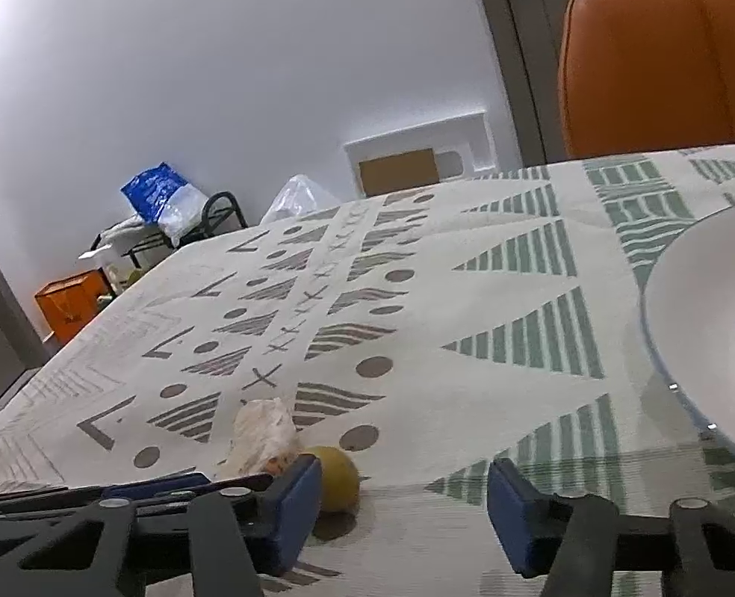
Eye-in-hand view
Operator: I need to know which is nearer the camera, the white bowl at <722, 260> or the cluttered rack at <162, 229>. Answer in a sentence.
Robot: The white bowl sits closer.
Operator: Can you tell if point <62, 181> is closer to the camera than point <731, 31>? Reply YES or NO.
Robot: NO.
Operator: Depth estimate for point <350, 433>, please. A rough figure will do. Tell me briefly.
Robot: Roughly 242 mm.
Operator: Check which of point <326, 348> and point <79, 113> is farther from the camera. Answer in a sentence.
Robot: I'd go with point <79, 113>.
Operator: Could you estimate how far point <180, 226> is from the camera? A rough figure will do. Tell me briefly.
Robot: About 1813 mm from the camera.
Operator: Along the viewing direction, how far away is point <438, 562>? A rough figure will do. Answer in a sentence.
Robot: It's about 170 mm away.
